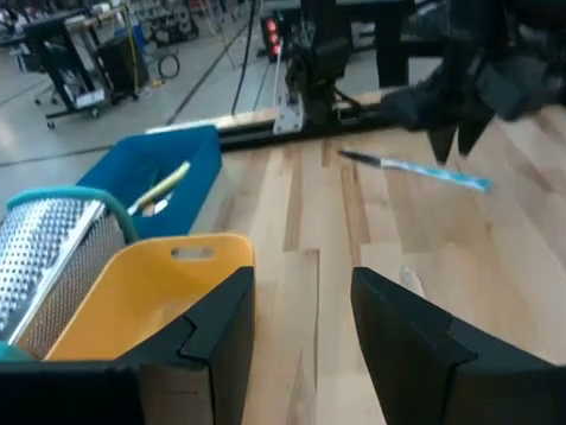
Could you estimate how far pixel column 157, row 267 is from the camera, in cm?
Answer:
Approximately 38.6cm.
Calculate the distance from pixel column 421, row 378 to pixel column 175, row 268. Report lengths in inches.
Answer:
My estimate is 13.7in.
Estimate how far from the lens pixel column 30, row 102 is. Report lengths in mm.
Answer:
Estimated at 4574mm.
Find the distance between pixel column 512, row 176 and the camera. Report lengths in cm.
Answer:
47.5cm.
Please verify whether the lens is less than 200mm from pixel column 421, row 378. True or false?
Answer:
True
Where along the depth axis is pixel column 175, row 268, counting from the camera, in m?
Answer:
About 0.387m from the camera.
